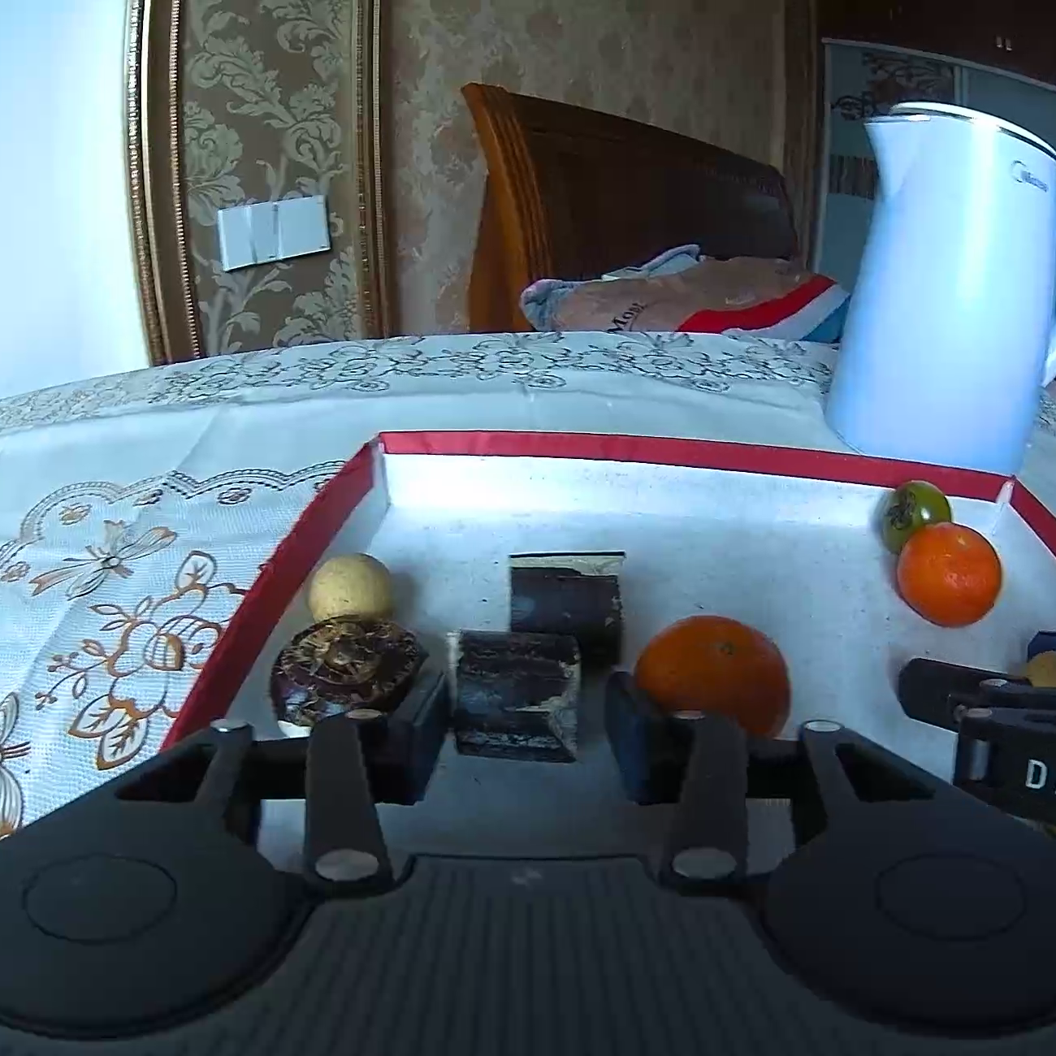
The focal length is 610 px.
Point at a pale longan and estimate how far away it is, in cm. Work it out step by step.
Position in the image: (352, 586)
Endpoints: (307, 589), (393, 585)
Apparent size = √((393 - 307)² + (589 - 585)²) = 86 px
Actual size ≈ 2.7 cm
Distance from the camera = focal length · actual size / apparent size = 610 · 2.7 / 86 = 19.2 cm
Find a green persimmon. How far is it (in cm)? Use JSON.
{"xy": [914, 510], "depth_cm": 21.5}
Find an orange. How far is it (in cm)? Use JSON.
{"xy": [711, 671], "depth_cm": 13.7}
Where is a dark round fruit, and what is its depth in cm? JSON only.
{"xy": [341, 671], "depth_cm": 14.9}
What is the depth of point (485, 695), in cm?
13.0
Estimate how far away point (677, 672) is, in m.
0.14
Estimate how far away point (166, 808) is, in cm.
6.3
